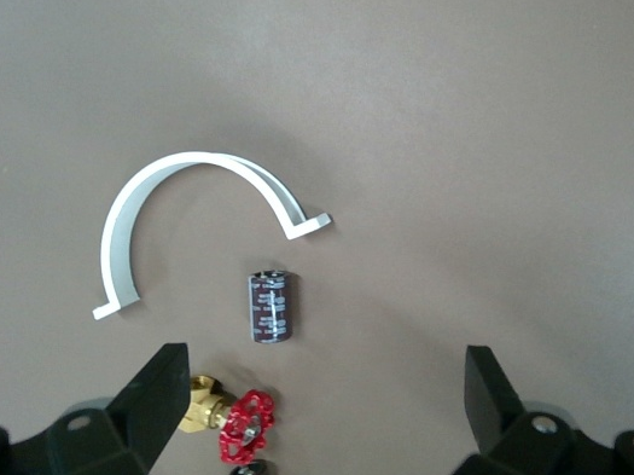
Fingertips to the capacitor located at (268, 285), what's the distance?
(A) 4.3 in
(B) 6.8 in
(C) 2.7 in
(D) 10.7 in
B
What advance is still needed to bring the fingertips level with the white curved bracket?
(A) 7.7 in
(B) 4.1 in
A
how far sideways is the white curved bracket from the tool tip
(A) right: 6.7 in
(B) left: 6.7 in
B
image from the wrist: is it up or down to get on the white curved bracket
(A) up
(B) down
A
